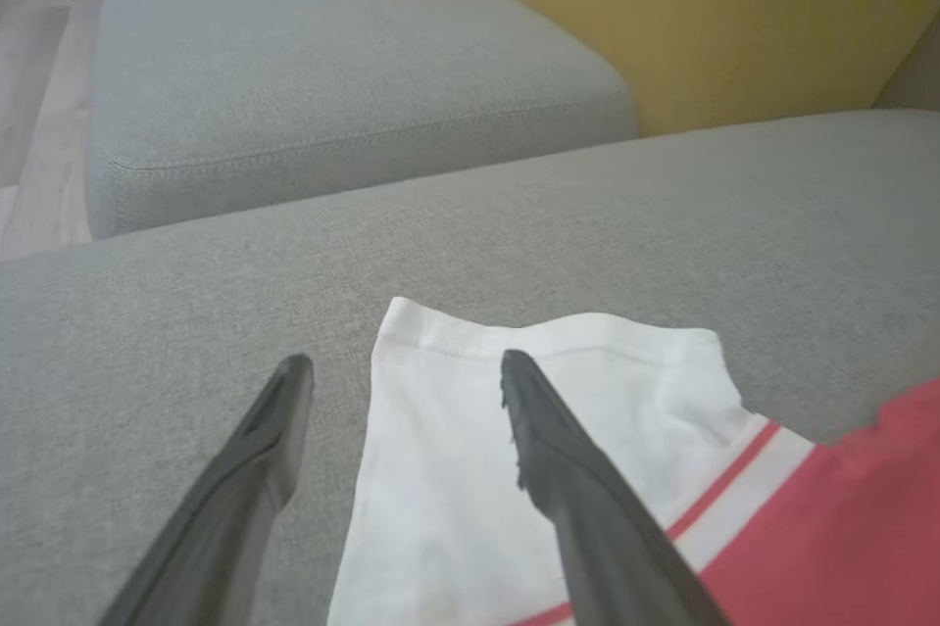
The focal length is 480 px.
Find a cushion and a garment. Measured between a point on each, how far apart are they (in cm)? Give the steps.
Cushion: pixel (314, 72), depth ≈ 43.6 cm
Garment: pixel (850, 541), depth ≈ 14.2 cm
Gap in the image plane ≈ 37.3 cm
Depth gap = 43.6 − 14.2 = 29.4 cm
Straight-line distance = √(gap in the image plane² + depth gap²) = √(37.3² + 29.4²) = 47.5 cm
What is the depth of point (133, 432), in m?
0.173
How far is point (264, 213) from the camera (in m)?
0.286
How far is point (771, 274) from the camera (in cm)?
23.0
